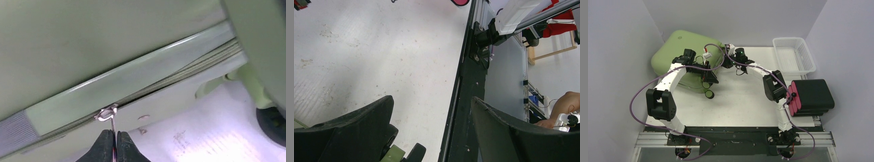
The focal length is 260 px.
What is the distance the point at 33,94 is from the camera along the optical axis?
0.387ft

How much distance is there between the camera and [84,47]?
10.5cm

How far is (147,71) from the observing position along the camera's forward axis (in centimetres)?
12.0

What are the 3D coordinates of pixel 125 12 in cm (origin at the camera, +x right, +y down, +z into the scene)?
(-0.7, -2.5, 9.7)

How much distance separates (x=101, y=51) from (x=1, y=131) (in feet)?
0.24

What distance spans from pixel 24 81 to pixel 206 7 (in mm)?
81

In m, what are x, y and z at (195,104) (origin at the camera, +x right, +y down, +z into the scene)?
(0.047, 0.022, 0.239)

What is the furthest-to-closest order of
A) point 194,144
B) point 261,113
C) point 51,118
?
point 194,144
point 261,113
point 51,118

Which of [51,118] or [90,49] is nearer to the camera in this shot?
[90,49]

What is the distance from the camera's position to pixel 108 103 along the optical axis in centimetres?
12.9

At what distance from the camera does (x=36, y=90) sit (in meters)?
0.12

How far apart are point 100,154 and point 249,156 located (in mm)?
153

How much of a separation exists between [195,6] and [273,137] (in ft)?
0.47

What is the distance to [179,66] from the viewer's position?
0.12m

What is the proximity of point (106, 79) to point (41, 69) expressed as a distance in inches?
1.12

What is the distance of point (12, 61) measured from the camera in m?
0.10

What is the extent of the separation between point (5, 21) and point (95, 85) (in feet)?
0.15

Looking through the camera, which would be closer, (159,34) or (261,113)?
(159,34)

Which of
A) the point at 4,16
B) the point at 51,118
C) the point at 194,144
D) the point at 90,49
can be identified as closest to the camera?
the point at 4,16

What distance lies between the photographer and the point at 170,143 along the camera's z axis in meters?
0.23

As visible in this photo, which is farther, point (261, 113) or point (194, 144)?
point (194, 144)

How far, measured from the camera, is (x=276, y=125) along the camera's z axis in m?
0.20

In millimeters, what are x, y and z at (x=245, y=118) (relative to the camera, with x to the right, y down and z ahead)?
(85, 32, 221)
